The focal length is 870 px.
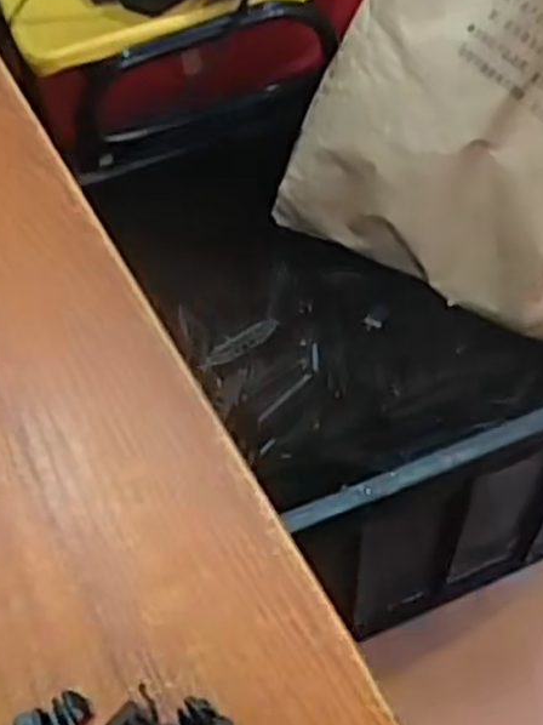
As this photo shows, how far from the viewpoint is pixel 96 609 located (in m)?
0.264

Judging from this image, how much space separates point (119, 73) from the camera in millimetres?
786

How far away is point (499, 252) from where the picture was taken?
0.728m

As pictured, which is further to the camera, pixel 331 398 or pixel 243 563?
pixel 331 398

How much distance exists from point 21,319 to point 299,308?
0.516 meters

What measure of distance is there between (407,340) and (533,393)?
11.5 cm

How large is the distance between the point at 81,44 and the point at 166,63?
0.253 feet

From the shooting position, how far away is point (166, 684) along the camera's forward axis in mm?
253

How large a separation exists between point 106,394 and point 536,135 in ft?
1.640

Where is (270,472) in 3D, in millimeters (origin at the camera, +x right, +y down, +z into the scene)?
(-1, 86, 689)

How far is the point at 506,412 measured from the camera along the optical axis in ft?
2.392

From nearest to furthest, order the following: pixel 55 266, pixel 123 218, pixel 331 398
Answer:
pixel 55 266 < pixel 331 398 < pixel 123 218

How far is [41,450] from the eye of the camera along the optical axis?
0.298 meters

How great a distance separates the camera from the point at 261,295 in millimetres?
899

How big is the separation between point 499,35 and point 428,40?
0.058 metres

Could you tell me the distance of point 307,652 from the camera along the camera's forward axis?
0.256 meters

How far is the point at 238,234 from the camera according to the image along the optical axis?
876 mm

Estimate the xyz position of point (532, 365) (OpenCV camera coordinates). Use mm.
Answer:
(222, 2, 751)

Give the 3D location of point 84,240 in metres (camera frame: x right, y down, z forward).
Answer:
(-0.078, -0.051, 0.361)

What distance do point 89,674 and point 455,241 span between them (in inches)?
22.27

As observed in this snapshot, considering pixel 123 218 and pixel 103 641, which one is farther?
pixel 123 218

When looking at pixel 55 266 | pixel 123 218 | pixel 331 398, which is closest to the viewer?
pixel 55 266

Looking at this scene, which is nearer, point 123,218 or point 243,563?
point 243,563
